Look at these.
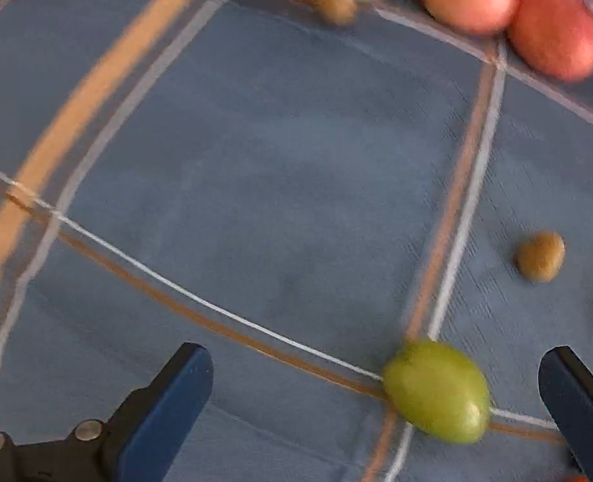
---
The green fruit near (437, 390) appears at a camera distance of 13.3 cm.
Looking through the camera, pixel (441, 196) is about 19.0 cm away.
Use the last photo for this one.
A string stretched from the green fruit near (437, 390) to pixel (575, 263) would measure 12.4 cm.
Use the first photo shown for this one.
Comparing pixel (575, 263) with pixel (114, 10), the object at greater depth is pixel (114, 10).
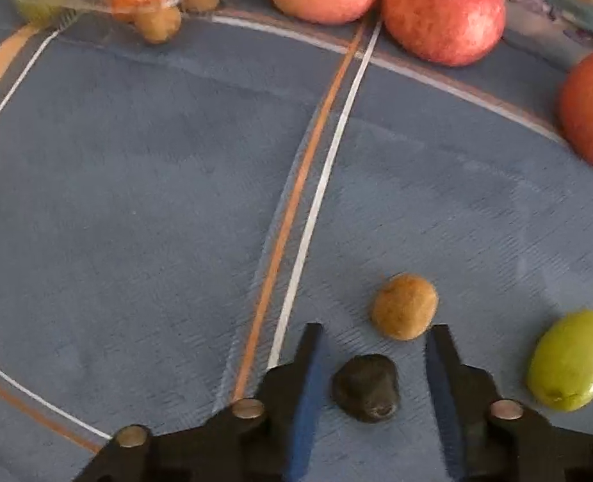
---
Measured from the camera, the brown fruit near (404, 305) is 13.9 cm away.
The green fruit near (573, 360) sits 12.4 cm from the camera.
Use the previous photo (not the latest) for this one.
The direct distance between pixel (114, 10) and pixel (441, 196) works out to 25.4 cm.
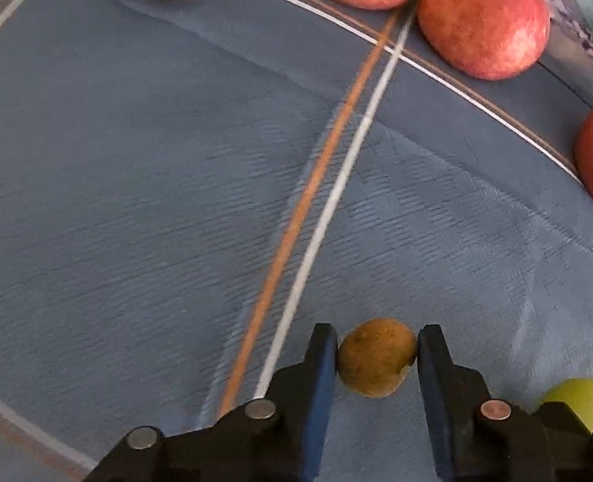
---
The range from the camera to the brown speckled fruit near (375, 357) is 11.0 cm.
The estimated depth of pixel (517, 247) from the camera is 16.5 cm.
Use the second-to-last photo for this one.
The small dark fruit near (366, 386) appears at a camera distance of 12.9 cm.
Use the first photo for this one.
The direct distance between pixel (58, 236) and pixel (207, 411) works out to 11.1 cm.
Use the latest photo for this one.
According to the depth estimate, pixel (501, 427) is 6.3 cm from the camera.
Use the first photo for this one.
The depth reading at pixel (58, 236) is 17.3 cm.
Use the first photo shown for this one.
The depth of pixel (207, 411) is 15.4 cm.
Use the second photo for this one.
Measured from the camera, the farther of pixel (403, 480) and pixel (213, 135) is pixel (213, 135).
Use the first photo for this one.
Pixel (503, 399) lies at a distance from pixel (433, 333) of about 5.0 cm.
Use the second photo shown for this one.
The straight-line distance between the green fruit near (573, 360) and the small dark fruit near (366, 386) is 8.5 cm.
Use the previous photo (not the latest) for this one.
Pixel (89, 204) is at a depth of 15.8 cm.
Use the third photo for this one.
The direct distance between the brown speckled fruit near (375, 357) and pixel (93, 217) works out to 10.6 cm.
